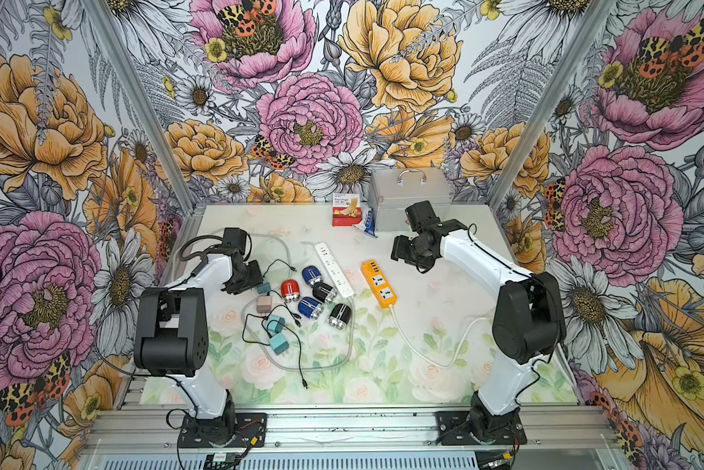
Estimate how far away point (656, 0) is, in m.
0.649
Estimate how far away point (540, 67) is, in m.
0.887
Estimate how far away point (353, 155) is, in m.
1.108
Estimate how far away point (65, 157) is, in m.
0.683
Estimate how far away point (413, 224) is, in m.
0.784
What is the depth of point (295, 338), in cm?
89.6
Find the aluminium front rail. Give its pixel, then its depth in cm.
(357, 429), 78.1 cm
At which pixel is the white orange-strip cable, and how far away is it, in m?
(393, 317), 0.935 m
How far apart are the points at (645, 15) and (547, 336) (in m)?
0.715
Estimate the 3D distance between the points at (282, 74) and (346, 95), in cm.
19.4
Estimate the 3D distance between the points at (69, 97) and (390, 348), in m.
0.983
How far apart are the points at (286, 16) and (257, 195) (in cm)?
62.3
